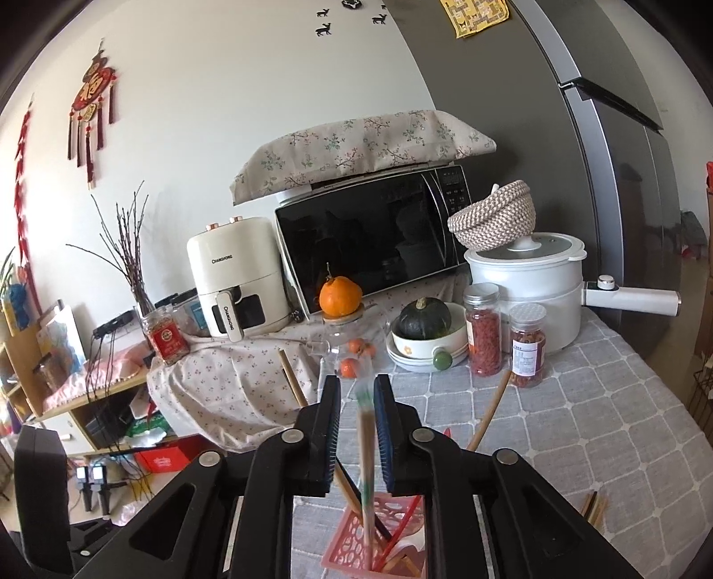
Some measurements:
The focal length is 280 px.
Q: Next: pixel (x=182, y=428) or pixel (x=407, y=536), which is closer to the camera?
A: pixel (x=407, y=536)
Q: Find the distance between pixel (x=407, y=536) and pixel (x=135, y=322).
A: 108.7 centimeters
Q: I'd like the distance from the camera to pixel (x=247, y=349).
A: 60.6 centimeters
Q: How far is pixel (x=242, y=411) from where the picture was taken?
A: 60.5 centimeters
